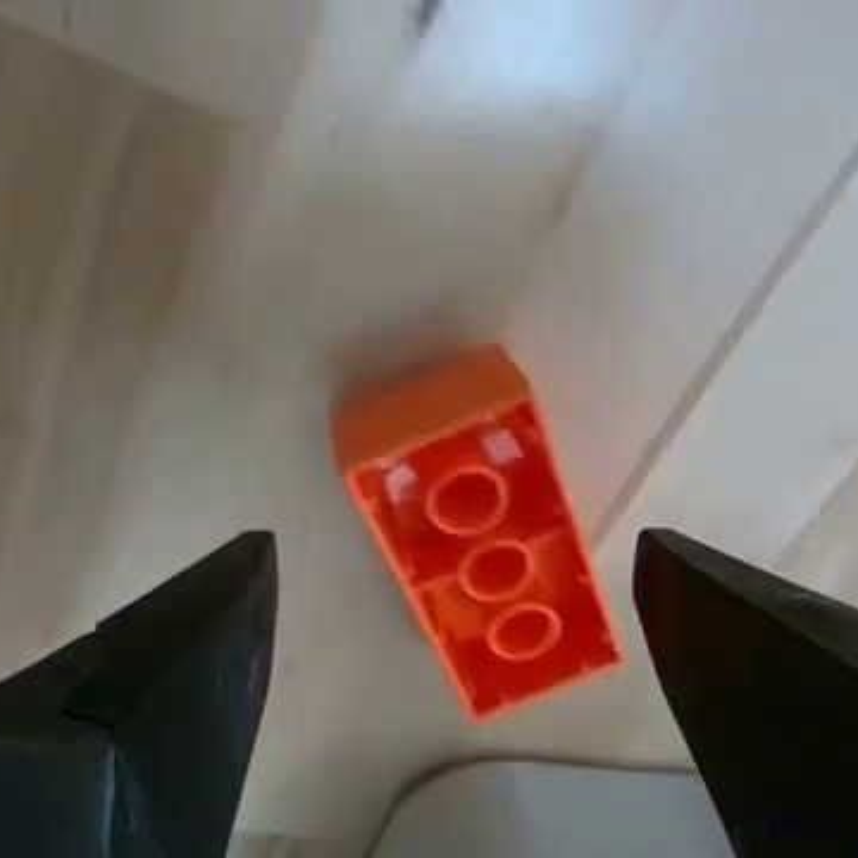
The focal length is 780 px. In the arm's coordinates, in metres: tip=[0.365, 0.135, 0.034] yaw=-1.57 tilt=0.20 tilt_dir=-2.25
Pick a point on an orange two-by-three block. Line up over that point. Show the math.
Orange two-by-three block: pixel (480, 561)
Spot straight below the gripper: (452, 528)
Offset right in the picture ≈ 0.005 m
Offset up in the picture ≈ -0.009 m
Picture right, in the arm's axes = (cos(yaw), sin(yaw)) = (cos(-1.57), sin(-1.57)) = (0.001, -1.000)
Picture up, in the arm's axes = (-sin(yaw), cos(yaw)) = (1.000, 0.001)
Move = offset right × picture right + offset up × picture up = 0.005 × (0.001, -1.000) + (-0.009) × (1.000, 0.001) = (-0.009, -0.005) m
New position = tip + move = (0.365, 0.135) + (-0.009, -0.005) = (0.356, 0.130) m
Length of the move = √((-0.009)² + (-0.005)²) = 0.010 m
Already lined up (within 0.02 m)? 0.010 < 0.02, so yes
